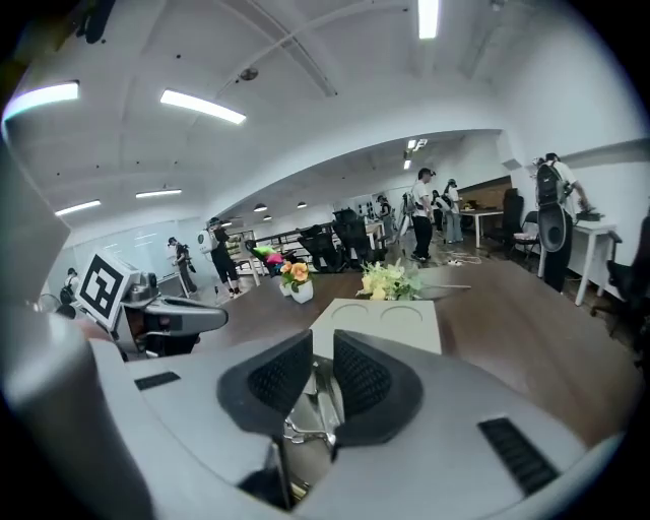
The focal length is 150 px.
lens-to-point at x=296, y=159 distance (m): 2.7
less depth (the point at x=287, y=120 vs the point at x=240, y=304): point at x=240, y=304
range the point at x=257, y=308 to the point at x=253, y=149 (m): 3.9
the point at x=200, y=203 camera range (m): 4.1
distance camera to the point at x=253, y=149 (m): 2.9
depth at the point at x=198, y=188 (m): 4.0
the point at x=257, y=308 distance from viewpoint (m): 0.5
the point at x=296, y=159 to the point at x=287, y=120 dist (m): 0.9
